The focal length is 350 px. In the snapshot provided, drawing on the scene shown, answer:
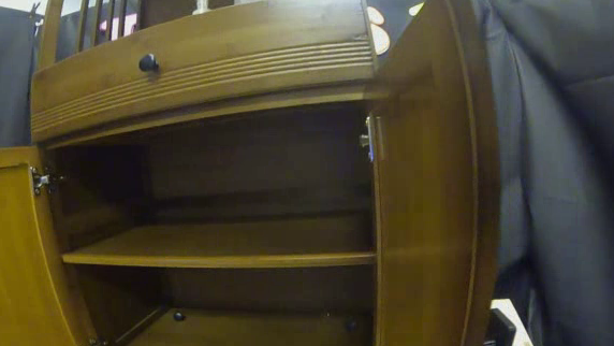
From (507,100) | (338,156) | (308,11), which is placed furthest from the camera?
(507,100)

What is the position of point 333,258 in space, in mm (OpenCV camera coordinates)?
(32, 114, 396)

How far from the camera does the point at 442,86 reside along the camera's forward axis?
0.14m

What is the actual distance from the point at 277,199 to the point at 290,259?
1.138 feet

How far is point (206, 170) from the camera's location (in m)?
0.76

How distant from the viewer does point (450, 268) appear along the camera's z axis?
14.2 centimetres

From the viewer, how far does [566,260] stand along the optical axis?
2.463ft

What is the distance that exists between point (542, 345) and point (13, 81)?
7.663ft

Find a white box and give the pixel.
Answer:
(515, 343)

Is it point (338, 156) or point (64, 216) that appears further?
point (338, 156)

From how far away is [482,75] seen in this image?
110 mm

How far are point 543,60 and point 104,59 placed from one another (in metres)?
1.15

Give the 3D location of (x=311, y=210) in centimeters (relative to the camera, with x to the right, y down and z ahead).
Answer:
(1.1, 9.0, 73.6)

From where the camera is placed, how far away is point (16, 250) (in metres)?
0.39

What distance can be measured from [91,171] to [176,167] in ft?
0.70

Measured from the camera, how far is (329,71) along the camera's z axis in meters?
0.38

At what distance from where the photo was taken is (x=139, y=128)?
42.0 centimetres
